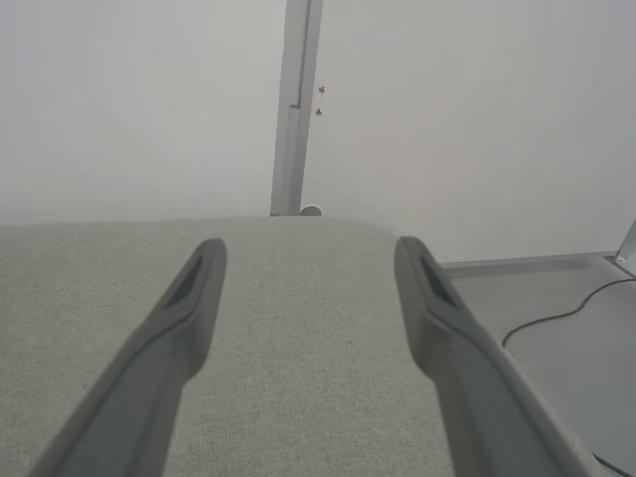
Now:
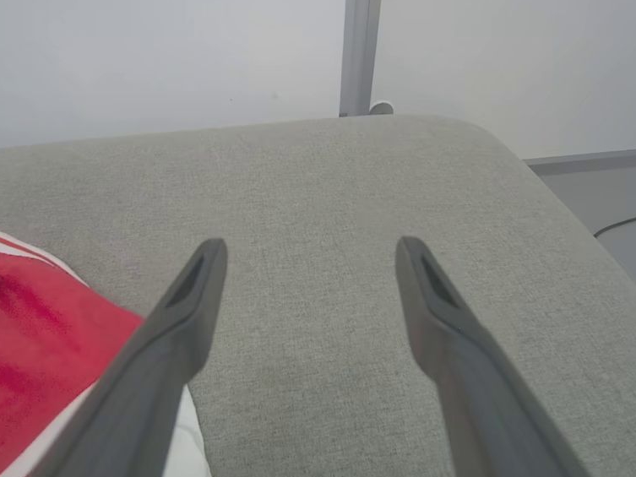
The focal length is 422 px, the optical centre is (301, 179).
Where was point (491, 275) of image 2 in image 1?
[392, 361]
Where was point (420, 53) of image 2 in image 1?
[343, 164]
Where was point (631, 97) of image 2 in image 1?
[526, 210]
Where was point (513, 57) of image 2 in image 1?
[423, 172]
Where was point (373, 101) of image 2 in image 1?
[303, 204]
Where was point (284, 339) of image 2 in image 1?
[189, 424]
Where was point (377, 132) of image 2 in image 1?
[298, 230]
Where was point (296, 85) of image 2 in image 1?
[228, 185]
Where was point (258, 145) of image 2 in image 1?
[184, 237]
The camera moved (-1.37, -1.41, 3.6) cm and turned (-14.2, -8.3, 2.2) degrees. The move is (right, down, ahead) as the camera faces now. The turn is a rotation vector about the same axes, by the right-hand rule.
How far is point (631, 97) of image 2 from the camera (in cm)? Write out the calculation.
In image 1: (526, 210)
Lens distortion: too large to triangulate
Estimated depth ~ 81.7 cm
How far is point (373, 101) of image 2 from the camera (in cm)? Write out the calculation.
In image 1: (303, 204)
Lens distortion: small
Without the rotation = (303, 204) rotated by (14.2, 8.3, -2.2) degrees = (364, 97)
Shift in x = 364 - 373 = -9 px, too small to triangulate
Estimated depth ~ 74.5 cm
